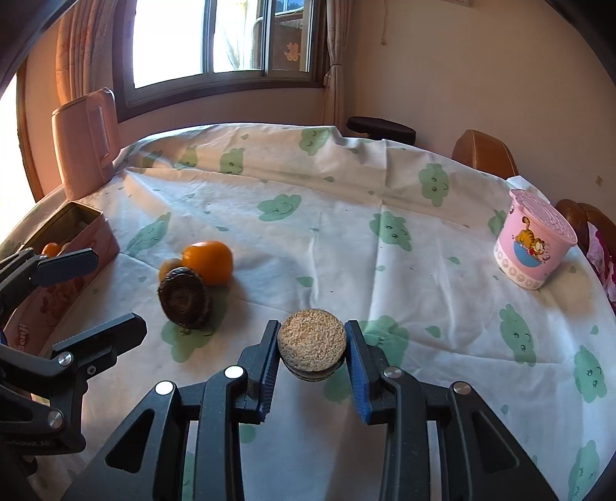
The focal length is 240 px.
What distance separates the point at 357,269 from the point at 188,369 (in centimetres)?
14.5

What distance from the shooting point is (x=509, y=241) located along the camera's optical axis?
7.56 inches

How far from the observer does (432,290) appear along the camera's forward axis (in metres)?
0.179

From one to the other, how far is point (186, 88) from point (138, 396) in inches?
58.98

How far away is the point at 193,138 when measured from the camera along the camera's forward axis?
13.01 inches

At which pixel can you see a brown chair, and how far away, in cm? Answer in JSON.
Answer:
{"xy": [485, 154], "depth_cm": 82.9}

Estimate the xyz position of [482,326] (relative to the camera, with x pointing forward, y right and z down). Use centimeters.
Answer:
(15.4, 14.3, 5.0)

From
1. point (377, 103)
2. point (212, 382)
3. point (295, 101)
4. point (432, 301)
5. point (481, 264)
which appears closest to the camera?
point (212, 382)

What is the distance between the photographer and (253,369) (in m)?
0.081

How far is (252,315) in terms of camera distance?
155 mm

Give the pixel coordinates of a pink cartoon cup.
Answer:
(533, 241)

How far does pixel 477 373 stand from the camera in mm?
124

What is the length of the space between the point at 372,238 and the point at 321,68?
2.279 metres

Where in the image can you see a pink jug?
(87, 139)

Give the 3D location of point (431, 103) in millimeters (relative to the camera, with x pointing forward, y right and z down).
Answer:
(1587, 1118, -1499)

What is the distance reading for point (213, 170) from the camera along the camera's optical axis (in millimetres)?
323

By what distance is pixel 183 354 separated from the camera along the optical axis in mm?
130

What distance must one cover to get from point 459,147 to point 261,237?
165.6 centimetres

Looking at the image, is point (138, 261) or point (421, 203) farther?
point (421, 203)

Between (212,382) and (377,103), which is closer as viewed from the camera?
(212,382)

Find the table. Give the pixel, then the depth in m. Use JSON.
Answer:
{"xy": [347, 216], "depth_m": 0.249}
